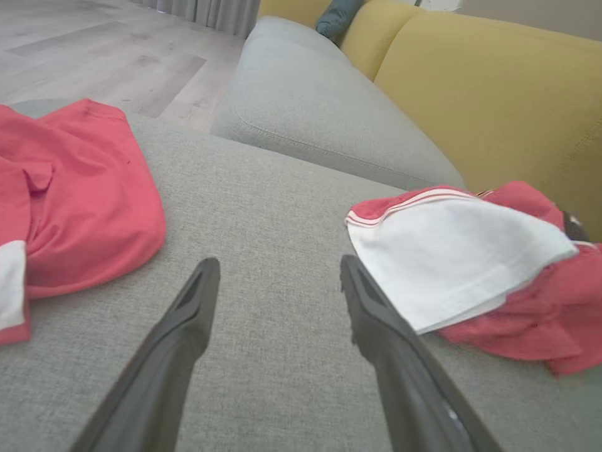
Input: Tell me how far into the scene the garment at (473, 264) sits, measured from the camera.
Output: 8.4 in.
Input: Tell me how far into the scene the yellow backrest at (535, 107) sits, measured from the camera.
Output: 25.5 in.
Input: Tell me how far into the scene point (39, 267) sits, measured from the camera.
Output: 5.4 in.
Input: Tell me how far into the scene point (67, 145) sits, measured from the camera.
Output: 8.5 in.
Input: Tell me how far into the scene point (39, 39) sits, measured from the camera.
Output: 54.4 in.
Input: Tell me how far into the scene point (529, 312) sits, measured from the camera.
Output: 8.2 in.
